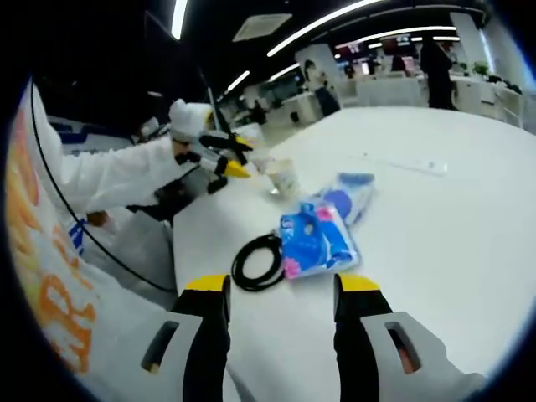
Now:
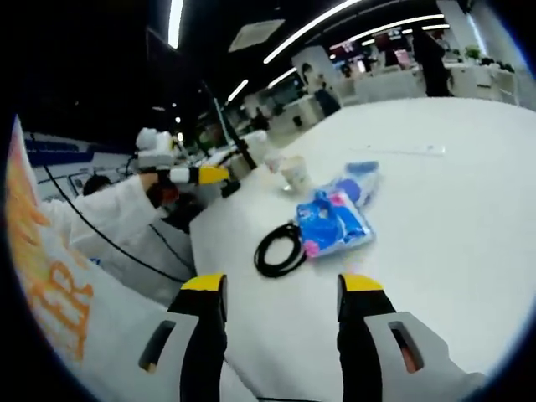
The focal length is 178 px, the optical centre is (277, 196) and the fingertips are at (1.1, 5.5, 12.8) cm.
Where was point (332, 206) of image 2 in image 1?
[318, 221]
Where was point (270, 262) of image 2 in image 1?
[248, 275]
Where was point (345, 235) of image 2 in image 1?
[329, 258]
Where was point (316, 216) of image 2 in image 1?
[300, 231]
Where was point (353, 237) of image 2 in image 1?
[337, 260]
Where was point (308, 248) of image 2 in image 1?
[288, 268]
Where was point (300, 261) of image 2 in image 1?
[279, 278]
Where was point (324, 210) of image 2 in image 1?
[309, 225]
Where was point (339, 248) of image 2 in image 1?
[321, 272]
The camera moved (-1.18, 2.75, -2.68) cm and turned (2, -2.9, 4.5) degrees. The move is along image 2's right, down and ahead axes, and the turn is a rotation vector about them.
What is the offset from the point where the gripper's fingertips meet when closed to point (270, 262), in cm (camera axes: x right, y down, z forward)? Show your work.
Same point in image 1: (248, 275)
Lens distortion: too large to triangulate
Estimated depth ≈ 31.4 cm
Right of the camera ≈ -1.5 cm
Down from the camera ≈ 12.4 cm
Offset = (right, down, depth) - fingertips = (-1.5, 12.4, 31.4) - (1.1, 5.5, 12.8) = (-2.6, 6.9, 18.6) cm
Between the fingers? no
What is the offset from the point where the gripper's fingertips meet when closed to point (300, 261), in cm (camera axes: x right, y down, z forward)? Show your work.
Same point in image 1: (279, 278)
Lens distortion: too large to triangulate
Estimated depth ≈ 27.4 cm
Right of the camera ≈ 3.6 cm
Down from the camera ≈ 10.7 cm
Offset = (right, down, depth) - fingertips = (3.6, 10.7, 27.4) - (1.1, 5.5, 12.8) = (2.5, 5.2, 14.6) cm
Between the fingers? no
